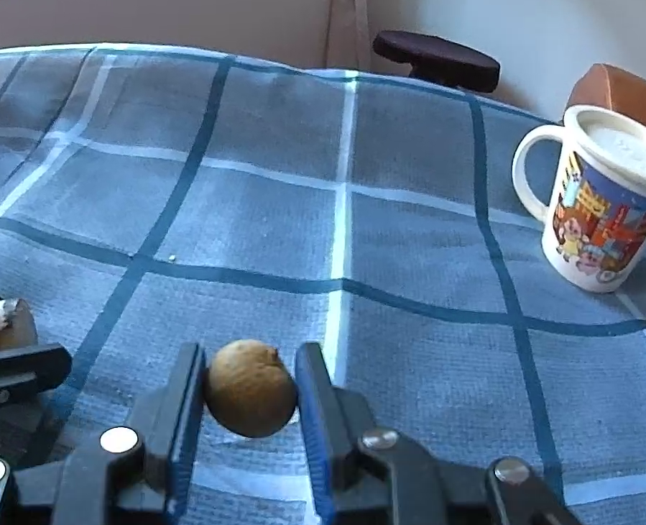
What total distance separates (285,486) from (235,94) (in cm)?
27.8

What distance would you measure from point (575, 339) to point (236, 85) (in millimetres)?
295

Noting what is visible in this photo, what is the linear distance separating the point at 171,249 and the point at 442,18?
240.0cm

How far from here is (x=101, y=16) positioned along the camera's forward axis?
1.10 m

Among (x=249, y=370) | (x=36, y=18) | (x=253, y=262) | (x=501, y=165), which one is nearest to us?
(x=249, y=370)

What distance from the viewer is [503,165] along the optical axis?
0.31 m

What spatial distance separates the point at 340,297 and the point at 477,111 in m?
0.21

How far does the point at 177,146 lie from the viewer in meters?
0.29

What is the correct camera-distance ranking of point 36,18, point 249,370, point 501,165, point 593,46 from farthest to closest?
point 593,46 > point 36,18 > point 501,165 > point 249,370

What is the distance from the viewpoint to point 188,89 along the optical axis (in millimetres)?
313

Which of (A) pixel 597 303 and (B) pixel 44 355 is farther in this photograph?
(A) pixel 597 303

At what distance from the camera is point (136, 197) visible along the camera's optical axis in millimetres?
253

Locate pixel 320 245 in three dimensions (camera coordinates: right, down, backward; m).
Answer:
(-0.001, -0.009, -0.244)

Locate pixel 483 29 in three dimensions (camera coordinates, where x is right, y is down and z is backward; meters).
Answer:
(0.901, -1.198, -1.996)

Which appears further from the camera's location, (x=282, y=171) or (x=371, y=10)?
(x=371, y=10)

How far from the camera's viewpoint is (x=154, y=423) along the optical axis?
8.3 cm

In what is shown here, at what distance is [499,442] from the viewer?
0.17m

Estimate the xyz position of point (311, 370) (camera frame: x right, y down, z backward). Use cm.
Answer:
(-0.2, 2.7, -10.9)

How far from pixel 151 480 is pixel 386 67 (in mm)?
2455

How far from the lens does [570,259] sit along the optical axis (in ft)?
0.85

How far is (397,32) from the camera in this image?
6.424ft

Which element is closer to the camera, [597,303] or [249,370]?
[249,370]

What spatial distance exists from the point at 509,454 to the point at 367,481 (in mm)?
118
